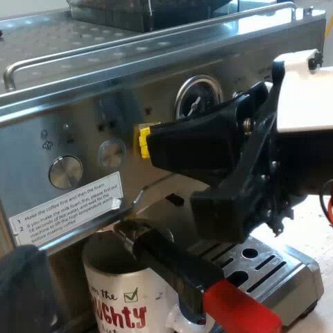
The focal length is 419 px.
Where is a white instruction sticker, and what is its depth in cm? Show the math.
Pixel: (67, 212)
Edge pixels: (14, 236), (121, 190)
Size in the image = √((121 - 14)² + (236 - 190)²) = 116 px
Actual size ≈ 6.7 cm
Distance = focal length × actual size / size in the image = 419 × 6.7 / 116 = 24.2 cm
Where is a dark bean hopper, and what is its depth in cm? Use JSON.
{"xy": [126, 11], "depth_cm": 33.0}
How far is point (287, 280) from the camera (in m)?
0.450
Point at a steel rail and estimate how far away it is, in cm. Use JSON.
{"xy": [140, 37], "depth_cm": 26.9}
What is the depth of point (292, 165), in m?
0.223
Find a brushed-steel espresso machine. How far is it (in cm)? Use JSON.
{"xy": [70, 104], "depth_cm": 22.3}
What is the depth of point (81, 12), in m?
0.387
